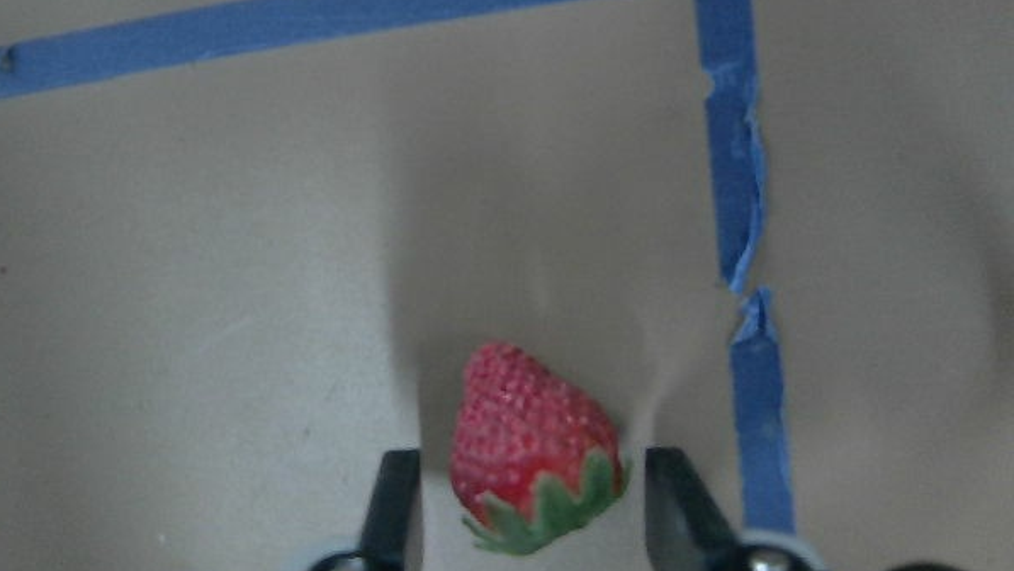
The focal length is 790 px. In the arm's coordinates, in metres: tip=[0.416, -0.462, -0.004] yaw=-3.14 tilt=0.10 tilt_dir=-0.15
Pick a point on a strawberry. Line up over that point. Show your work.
Strawberry: at (535, 464)
Spot straight below the gripper: (532, 495)
Gap right in the image ≈ 0.002 m
Gap up in the image ≈ 0.018 m
Image right, in the arm's axes = (cos(yaw), sin(yaw)) = (cos(-3.14), sin(-3.14)) = (-1.000, -0.002)
Image up, in the arm's axes = (-sin(yaw), cos(yaw)) = (0.002, -1.000)
Move = gap right · image right + gap up · image up = 0.002 · (-1.000, -0.002) + 0.018 · (0.002, -1.000) = (-0.002, -0.018) m
New position = tip + move = (0.416, -0.462) + (-0.002, -0.018) = (0.414, -0.480) m
Length of the move = √((-0.002)² + (-0.018)²) = 0.018 m
Already lined up (within 0.02 m)? 0.018 < 0.02, so yes
